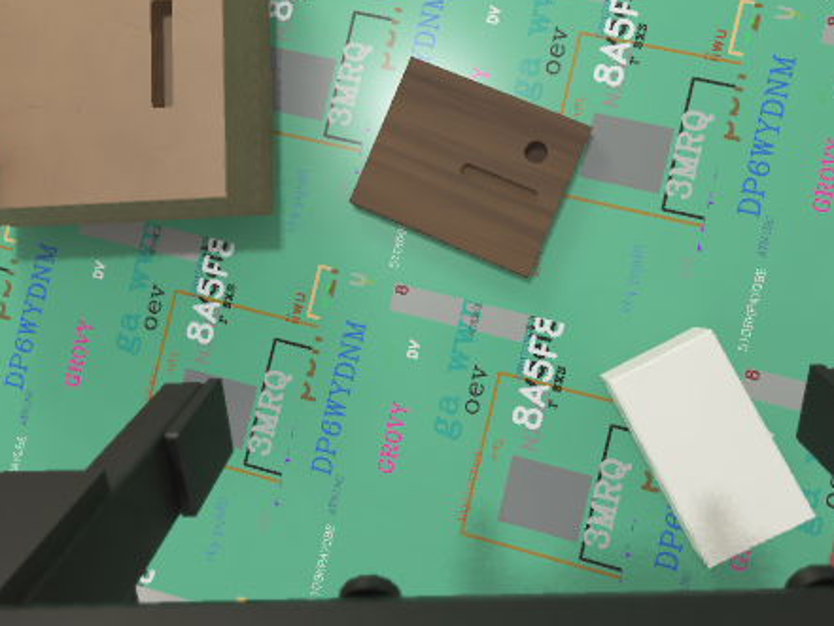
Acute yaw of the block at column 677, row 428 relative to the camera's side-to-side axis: 62 deg
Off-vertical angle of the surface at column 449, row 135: 90 deg
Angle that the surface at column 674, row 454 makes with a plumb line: 90 deg
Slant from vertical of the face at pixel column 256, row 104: 0 deg
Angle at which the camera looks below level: 81 deg
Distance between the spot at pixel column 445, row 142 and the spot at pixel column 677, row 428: 8 inches
